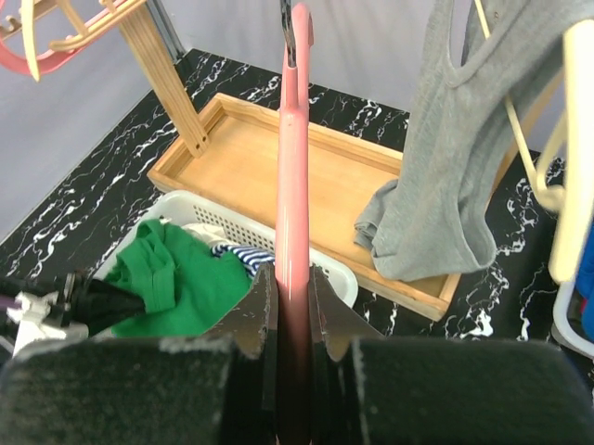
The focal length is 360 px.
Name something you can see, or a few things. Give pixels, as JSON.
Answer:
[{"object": "hanger", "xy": [290, 185]}]

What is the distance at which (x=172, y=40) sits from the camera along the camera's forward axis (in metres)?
0.919

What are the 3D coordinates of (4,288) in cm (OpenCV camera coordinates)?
(-27.5, 5.8, 33.3)

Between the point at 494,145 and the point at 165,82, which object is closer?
the point at 494,145

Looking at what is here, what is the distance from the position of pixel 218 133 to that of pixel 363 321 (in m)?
0.738

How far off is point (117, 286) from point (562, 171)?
0.728 m

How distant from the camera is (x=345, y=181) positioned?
2.209 ft

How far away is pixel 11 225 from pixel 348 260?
27.07 inches

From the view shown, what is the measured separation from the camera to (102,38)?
2.576 feet

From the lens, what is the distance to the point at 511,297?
1.790ft

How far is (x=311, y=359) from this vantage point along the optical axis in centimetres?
10.3

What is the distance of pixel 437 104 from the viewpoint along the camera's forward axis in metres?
0.346

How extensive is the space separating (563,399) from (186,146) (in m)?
0.754

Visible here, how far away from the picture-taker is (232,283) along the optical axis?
18.24 inches

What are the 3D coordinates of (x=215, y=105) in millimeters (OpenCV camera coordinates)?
(-177, -253, 755)

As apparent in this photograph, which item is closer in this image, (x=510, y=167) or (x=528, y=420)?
(x=528, y=420)

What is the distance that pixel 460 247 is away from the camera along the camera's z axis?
1.199 ft

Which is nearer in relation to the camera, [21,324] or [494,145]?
[494,145]
